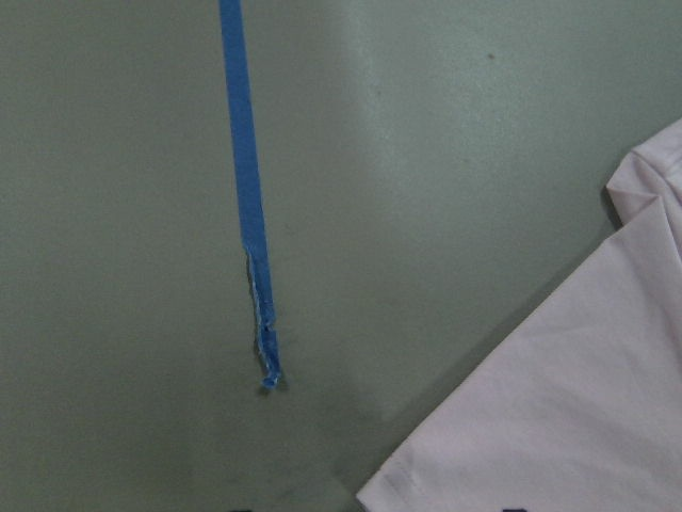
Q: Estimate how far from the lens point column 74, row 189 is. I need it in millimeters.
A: It's 201 mm away.
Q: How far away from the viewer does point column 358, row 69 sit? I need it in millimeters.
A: Around 229 mm.
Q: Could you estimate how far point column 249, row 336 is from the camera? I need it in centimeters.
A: Around 19.4 cm.
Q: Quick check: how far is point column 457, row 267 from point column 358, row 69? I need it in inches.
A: Around 4.0 in.
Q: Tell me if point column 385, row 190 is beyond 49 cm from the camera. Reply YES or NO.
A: NO.
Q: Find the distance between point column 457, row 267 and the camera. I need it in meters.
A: That's 0.210 m.
